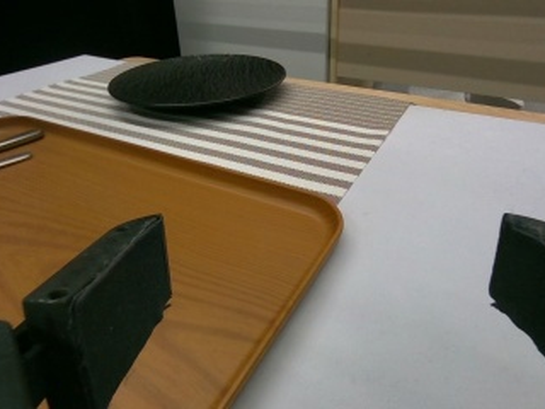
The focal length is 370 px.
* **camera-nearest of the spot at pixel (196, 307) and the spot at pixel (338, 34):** The spot at pixel (196, 307)
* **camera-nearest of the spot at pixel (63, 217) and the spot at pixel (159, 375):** The spot at pixel (159, 375)
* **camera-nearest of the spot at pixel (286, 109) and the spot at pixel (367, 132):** The spot at pixel (367, 132)
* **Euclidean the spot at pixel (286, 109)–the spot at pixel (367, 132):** 9.9 cm
